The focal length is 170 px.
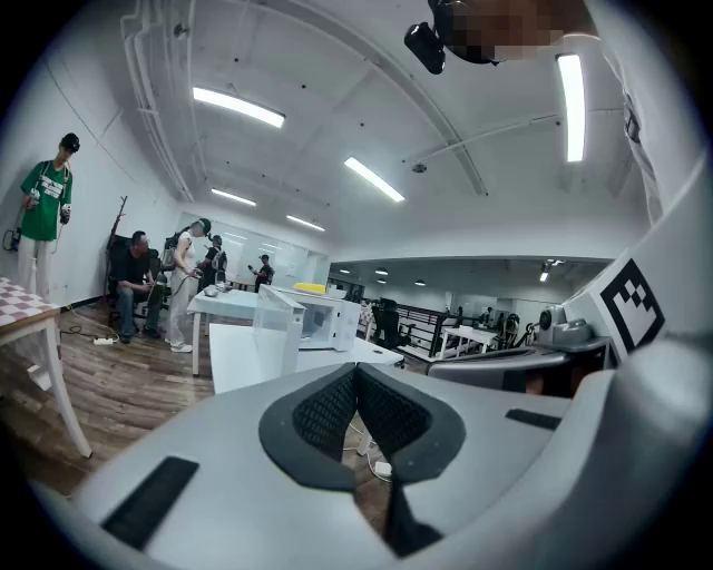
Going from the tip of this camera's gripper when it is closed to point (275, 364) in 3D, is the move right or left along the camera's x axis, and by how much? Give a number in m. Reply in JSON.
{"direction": "left", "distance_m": 0.191}

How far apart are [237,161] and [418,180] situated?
4.44 metres

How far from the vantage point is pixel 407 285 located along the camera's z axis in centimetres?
511.7

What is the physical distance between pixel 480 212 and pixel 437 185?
1.03 metres

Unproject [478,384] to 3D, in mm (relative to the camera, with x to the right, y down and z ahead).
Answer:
(87, 73, 94)

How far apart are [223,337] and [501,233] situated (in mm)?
3773

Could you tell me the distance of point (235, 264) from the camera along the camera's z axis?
445.3 centimetres

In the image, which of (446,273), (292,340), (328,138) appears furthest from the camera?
(446,273)

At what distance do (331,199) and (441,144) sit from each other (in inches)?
133.06

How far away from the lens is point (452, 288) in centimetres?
447.8

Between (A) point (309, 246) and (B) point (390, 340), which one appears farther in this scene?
(A) point (309, 246)

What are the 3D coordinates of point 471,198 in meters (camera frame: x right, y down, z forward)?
(2.308, -1.694, 2.764)

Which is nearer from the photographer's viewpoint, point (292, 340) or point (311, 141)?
point (292, 340)

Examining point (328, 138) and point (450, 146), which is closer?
point (450, 146)

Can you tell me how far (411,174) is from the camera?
2.93 meters

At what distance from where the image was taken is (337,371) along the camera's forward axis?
0.10m

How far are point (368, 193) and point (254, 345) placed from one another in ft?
13.98

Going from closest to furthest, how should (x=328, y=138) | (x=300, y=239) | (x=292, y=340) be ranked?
(x=292, y=340), (x=328, y=138), (x=300, y=239)

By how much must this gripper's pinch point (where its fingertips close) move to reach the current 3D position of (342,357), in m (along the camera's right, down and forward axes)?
(-0.071, 0.294, 0.631)

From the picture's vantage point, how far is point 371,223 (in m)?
4.75

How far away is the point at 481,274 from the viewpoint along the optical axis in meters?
4.08

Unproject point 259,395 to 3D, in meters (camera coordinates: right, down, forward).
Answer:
(-0.047, 0.054, 0.066)

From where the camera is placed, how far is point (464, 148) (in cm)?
180.2

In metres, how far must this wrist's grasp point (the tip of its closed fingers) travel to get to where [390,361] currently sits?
0.81

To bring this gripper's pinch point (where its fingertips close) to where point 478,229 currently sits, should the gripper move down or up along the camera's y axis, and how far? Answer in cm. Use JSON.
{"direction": "up", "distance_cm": 105.8}

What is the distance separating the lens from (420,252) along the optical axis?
355.2cm

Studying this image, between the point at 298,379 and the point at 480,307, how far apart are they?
5414 millimetres
